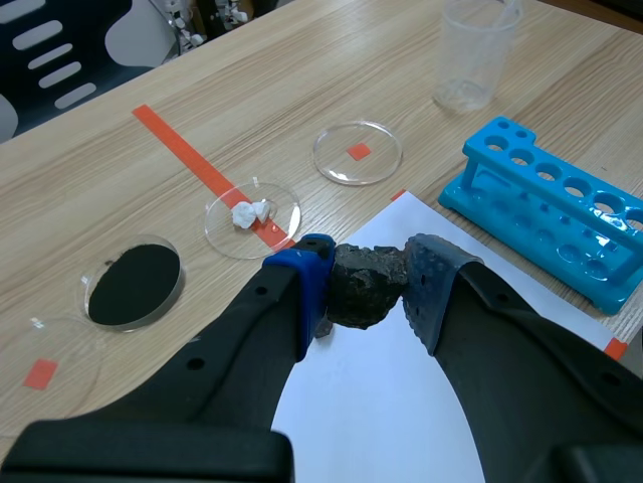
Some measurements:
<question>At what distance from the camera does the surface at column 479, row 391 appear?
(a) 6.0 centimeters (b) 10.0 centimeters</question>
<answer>(b) 10.0 centimeters</answer>
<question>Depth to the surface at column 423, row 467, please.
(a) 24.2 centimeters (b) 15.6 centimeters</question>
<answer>(a) 24.2 centimeters</answer>
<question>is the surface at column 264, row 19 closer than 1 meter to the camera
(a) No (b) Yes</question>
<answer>(b) Yes</answer>
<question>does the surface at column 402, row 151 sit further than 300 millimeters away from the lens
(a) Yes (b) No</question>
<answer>(a) Yes</answer>
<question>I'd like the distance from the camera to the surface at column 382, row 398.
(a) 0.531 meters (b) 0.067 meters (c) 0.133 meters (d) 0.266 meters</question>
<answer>(d) 0.266 meters</answer>
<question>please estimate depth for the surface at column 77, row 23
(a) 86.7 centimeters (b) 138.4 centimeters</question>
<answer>(a) 86.7 centimeters</answer>
